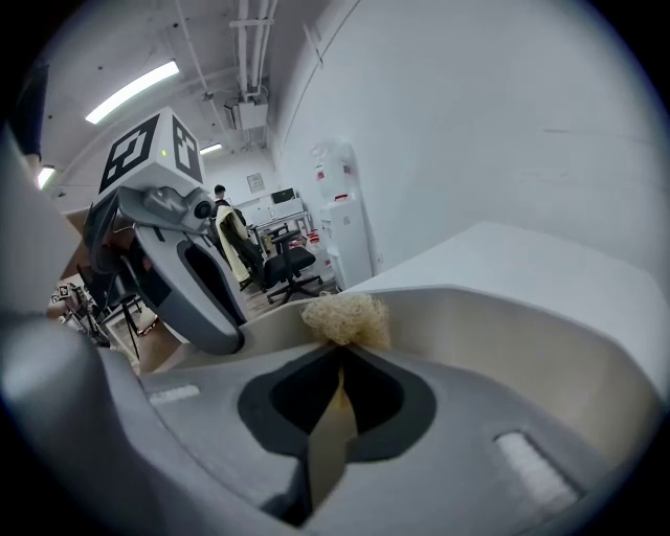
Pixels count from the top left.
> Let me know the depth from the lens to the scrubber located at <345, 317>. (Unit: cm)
11.2 centimetres
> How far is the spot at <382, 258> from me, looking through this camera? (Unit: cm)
125.9 centimetres
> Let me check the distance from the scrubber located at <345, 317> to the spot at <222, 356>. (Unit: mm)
99 millimetres
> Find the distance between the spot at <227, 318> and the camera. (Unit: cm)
9.6 centimetres
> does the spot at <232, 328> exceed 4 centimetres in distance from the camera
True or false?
True
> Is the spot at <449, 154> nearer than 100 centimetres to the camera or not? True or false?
True
